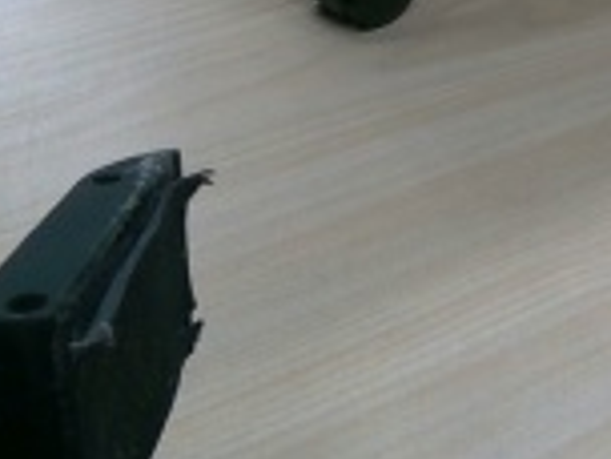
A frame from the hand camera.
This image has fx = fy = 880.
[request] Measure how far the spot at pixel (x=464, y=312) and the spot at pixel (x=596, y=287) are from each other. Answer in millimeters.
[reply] 33 mm
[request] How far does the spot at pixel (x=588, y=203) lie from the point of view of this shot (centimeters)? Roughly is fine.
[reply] 23 cm
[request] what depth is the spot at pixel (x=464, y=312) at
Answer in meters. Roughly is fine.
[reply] 0.20 m
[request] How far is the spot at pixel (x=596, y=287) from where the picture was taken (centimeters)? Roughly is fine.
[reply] 20 cm
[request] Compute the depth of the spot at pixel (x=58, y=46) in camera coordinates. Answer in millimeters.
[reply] 292 mm
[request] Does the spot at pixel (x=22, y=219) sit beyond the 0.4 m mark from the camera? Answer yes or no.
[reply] no
